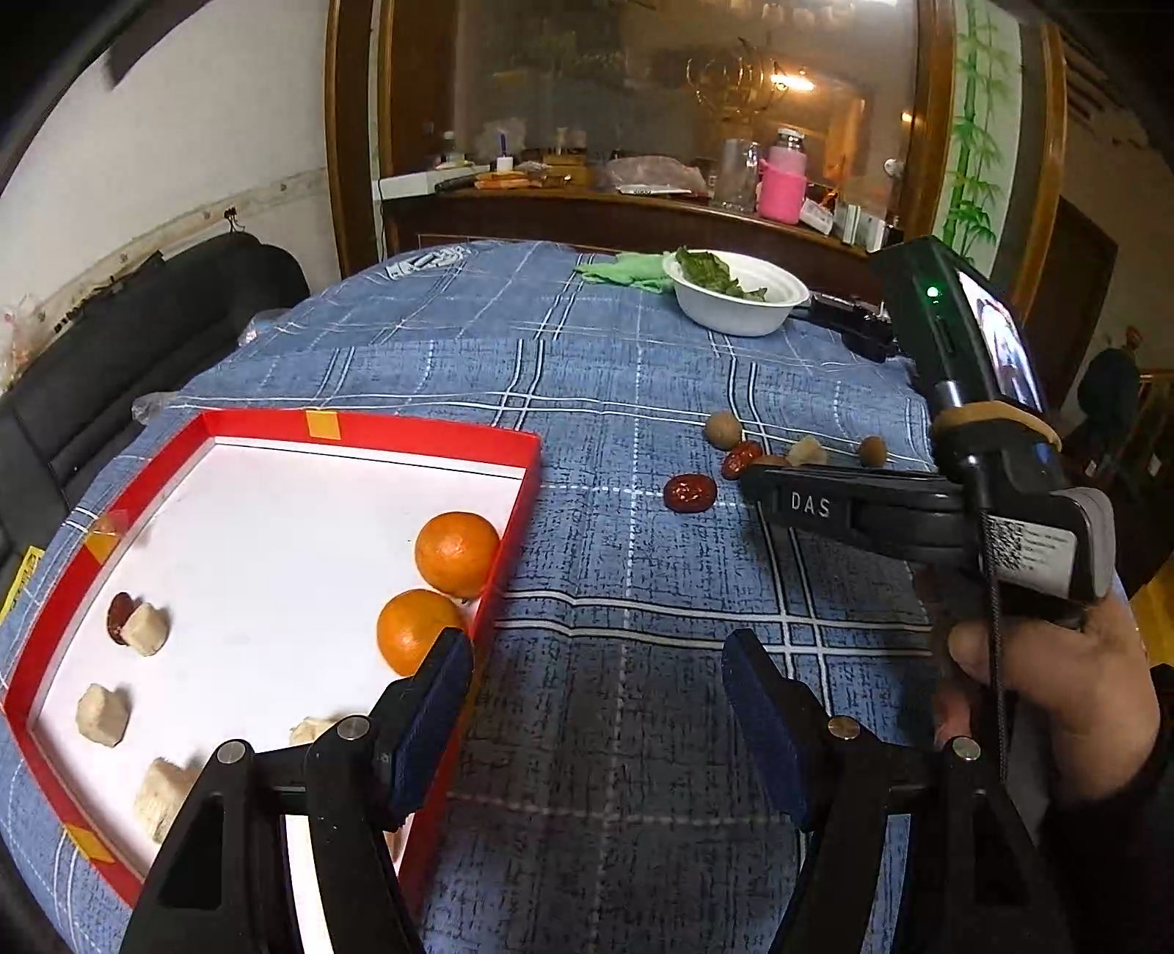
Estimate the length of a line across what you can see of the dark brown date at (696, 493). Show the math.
Actual size ≈ 2.7 cm
Opposite edges: (662, 493), (716, 493)
Apparent size = 716 - 662 = 54 px
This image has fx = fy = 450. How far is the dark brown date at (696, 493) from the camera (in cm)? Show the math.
Distance = focal length · actual size / apparent size = 450 · 2.7 / 54 = 22.5 cm
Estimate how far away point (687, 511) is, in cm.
21.9
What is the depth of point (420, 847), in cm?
9.9
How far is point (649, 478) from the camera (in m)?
0.24
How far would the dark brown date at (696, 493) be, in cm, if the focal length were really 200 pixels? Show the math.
Distance = focal length · actual size / apparent size = 200 · 2.7 / 54 = 10.0 cm
